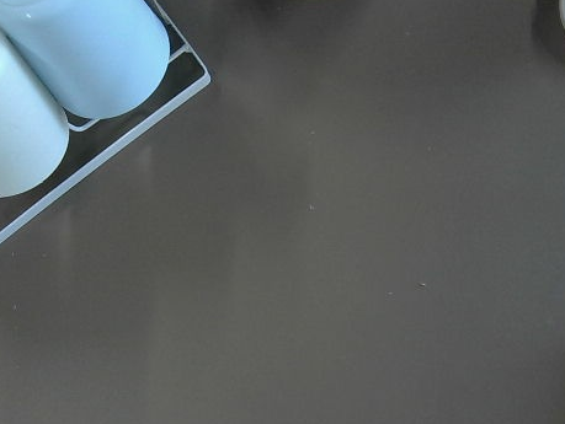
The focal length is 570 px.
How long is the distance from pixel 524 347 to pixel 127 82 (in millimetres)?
292

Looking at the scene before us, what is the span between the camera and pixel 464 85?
0.40 metres

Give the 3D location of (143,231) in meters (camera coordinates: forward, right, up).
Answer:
(0.396, -0.098, -0.014)

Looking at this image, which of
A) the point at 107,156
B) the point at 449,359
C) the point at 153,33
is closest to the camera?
the point at 153,33

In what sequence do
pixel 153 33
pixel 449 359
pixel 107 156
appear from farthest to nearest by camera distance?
pixel 107 156, pixel 449 359, pixel 153 33

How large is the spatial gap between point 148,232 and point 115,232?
2.4 centimetres

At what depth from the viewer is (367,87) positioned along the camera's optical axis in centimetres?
40.0

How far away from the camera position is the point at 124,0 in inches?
10.99

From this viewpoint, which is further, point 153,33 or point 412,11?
point 412,11

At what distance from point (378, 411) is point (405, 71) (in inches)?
8.97

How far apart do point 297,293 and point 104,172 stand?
0.16 meters

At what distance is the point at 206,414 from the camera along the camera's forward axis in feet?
1.24

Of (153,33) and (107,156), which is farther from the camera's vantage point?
(107,156)

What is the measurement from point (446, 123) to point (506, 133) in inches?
1.55

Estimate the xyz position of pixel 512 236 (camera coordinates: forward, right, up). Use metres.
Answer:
(0.382, 0.149, -0.016)

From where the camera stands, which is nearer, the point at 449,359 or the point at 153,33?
the point at 153,33

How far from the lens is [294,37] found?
40.8cm

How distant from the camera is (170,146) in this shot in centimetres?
40.3

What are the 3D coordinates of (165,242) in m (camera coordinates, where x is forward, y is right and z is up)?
(0.394, -0.081, -0.021)

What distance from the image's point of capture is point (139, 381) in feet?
1.25

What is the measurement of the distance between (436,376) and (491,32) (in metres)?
0.23

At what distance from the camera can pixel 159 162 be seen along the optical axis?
1.319 feet

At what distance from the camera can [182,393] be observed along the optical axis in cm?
38.0
